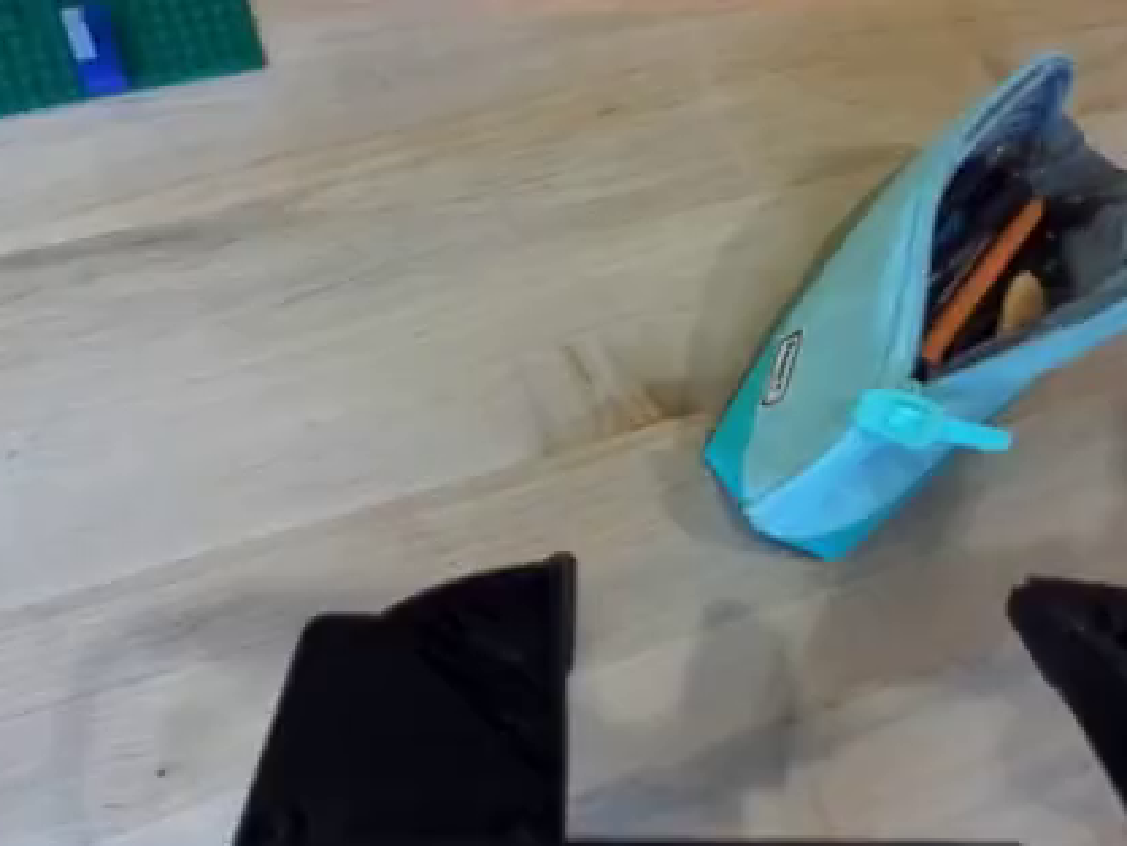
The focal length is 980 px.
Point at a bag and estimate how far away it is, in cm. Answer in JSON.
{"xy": [836, 433], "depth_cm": 36.2}
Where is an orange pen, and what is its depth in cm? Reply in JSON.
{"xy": [949, 322], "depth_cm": 42.3}
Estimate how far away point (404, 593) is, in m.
0.399
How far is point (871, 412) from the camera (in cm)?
34.7
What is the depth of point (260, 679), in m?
0.384
